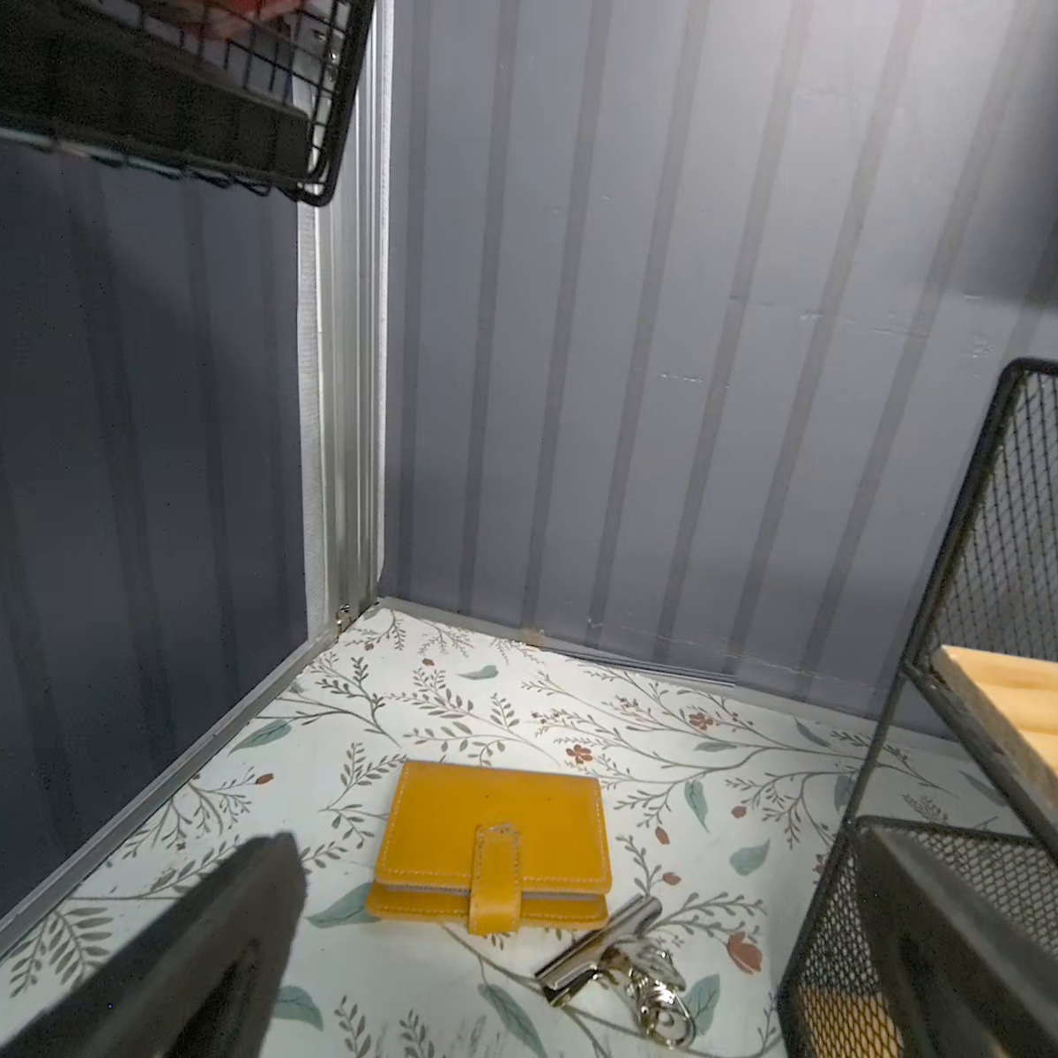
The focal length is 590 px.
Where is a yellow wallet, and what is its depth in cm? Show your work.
Position in the image: (493, 857)
Opposite edges: (383, 842), (608, 862)
Size in pixels = sqrt((608 - 383)^2 + (862 - 842)^2) = 226 px
Actual size: about 10.4 cm
Depth = focal length * actual size / size in pixels = 590 * 10.4 / 226 = 27.2 cm
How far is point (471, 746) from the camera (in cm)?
35.4
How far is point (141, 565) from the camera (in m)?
0.314
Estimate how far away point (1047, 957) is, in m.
0.068
